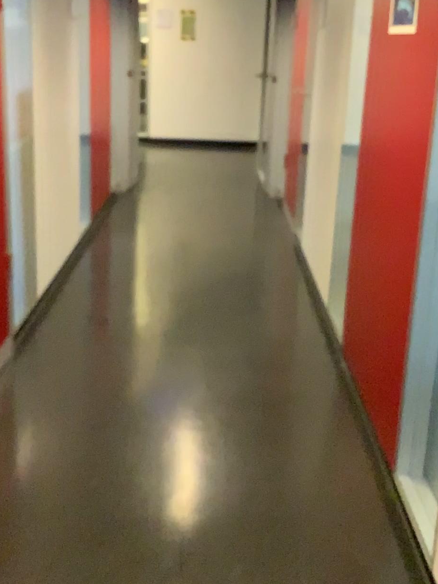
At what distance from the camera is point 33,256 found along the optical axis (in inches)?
152

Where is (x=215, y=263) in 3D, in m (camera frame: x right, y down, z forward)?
(-0.02, -0.18, 4.91)

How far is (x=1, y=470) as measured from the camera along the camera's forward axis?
2590 mm

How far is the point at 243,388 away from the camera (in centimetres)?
326

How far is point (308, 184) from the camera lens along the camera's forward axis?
4.76m

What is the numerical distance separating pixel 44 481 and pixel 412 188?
61.0 inches

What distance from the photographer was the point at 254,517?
2.43m

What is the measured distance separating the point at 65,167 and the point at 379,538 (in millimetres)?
2864

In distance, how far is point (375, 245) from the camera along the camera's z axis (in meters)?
2.97

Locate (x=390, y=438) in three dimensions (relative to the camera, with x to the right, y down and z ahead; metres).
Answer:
(0.60, 0.51, 2.76)

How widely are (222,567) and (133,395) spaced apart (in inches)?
42.3

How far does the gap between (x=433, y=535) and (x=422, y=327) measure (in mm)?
612

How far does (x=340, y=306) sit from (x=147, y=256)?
4.95 ft

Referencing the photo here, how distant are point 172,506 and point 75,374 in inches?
41.2

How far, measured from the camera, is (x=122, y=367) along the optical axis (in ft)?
11.2

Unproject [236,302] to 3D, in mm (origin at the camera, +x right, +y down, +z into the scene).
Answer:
(98, 59, 4264)

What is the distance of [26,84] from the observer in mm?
3399

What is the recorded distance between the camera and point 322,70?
4.52m
